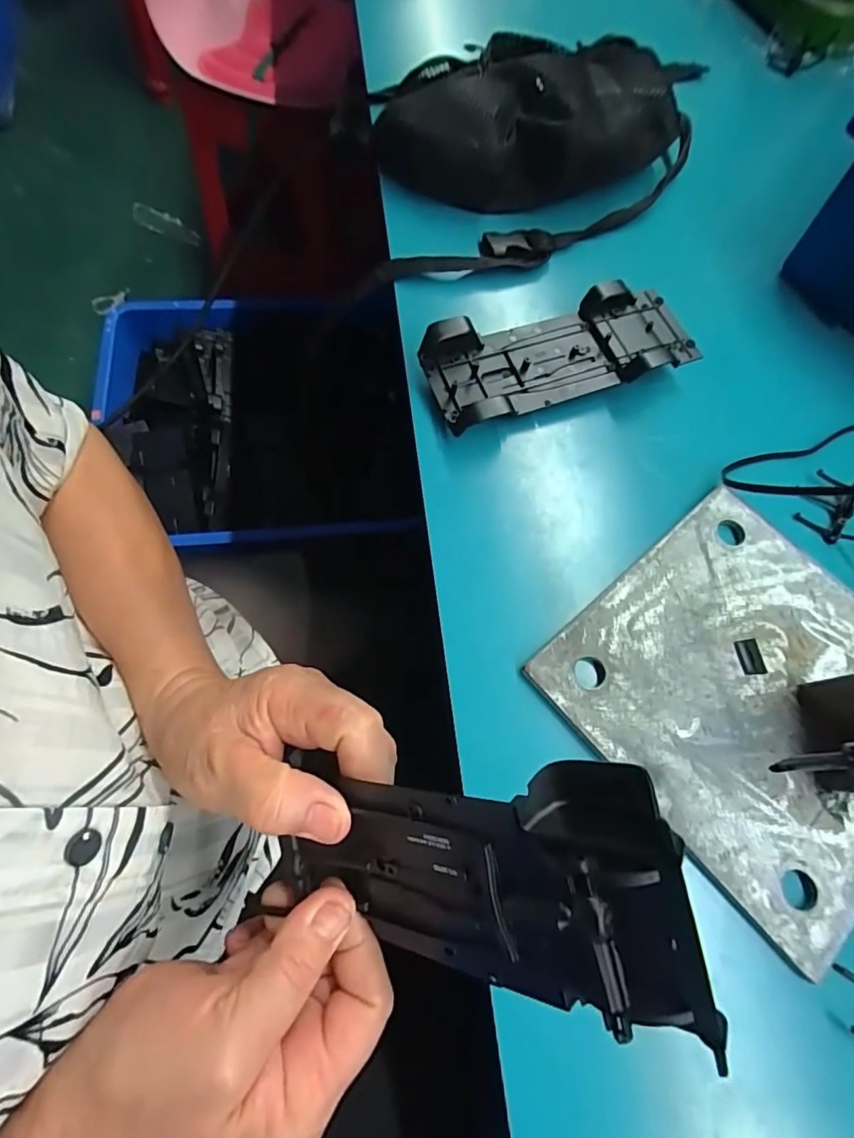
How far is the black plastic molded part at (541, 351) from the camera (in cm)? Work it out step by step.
Endpoints: (428, 383), (671, 313)
Actual size ≈ 18.2 cm
Size in the image = √((671 − 428)² + (383 − 313)²) = 253 px
Focal length ≈ 510 px
Distance = focal length × actual size / size in the image = 510 × 18.2 / 253 = 36.7 cm
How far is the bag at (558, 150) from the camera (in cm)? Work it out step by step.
Endpoints: (370, 142), (691, 142)
Actual size ≈ 27.4 cm
Size in the image = 691 − 370 = 321 px
Distance = focal length × actual size / size in the image = 510 × 27.4 / 321 = 43.5 cm
